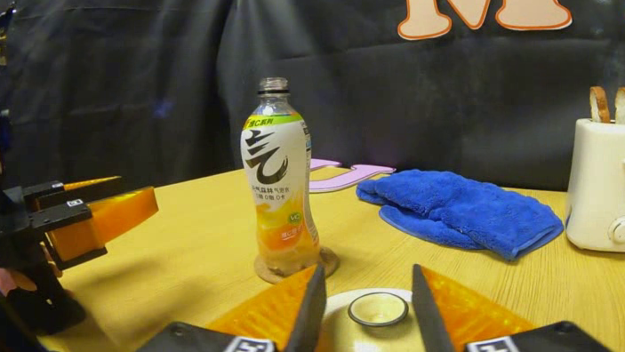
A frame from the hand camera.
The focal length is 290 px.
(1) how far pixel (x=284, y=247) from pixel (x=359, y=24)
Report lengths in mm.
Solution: ~661 mm
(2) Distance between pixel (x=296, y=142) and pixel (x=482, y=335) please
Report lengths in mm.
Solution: ~218 mm
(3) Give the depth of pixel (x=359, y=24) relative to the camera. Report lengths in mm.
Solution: ~643 mm
